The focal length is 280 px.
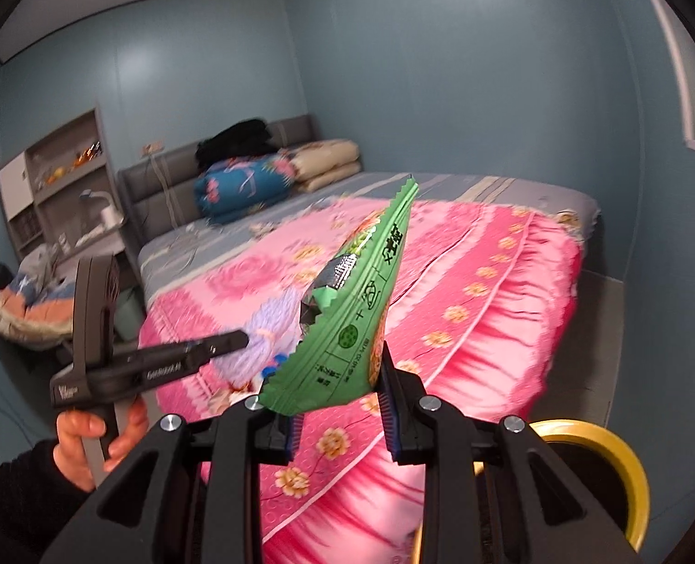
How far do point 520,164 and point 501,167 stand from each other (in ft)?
0.436

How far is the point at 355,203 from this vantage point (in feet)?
4.301

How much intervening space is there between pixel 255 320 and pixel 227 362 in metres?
0.061

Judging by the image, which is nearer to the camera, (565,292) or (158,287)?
(565,292)

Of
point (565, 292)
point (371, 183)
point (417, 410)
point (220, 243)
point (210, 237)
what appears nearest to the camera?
point (417, 410)

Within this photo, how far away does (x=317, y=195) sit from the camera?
181.3cm

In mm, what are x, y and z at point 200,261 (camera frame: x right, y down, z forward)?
(-675, -94, 1179)

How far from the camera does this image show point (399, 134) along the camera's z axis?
1854mm

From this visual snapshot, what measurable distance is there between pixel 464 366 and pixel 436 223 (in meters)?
0.634

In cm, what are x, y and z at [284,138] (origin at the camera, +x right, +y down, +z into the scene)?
(-56.6, -129.1, 227.1)

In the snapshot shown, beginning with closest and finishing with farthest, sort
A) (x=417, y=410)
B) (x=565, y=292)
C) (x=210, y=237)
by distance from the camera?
(x=417, y=410) < (x=565, y=292) < (x=210, y=237)

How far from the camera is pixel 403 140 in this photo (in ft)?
6.077

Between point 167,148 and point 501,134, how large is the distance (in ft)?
7.759

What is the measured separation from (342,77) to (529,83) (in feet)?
4.975

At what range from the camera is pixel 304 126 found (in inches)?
93.55

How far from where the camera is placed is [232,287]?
2.803 feet

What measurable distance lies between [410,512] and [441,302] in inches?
16.71

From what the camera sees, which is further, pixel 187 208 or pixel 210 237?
pixel 187 208

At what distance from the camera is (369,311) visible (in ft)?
0.267

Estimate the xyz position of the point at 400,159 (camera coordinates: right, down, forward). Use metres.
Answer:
(0.402, -0.920, 1.961)

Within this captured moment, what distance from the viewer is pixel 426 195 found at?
1.334m

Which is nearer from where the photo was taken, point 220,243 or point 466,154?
point 220,243

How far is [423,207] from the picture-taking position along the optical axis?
1.050 m
